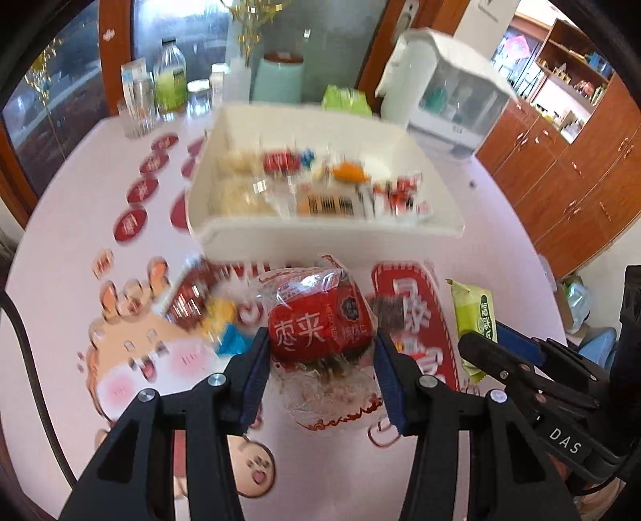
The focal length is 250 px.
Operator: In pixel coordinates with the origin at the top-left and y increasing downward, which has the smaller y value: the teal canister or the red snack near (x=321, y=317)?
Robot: the teal canister
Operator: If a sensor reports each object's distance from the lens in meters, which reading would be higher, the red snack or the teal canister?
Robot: the teal canister
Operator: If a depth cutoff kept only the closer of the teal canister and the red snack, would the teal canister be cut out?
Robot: yes
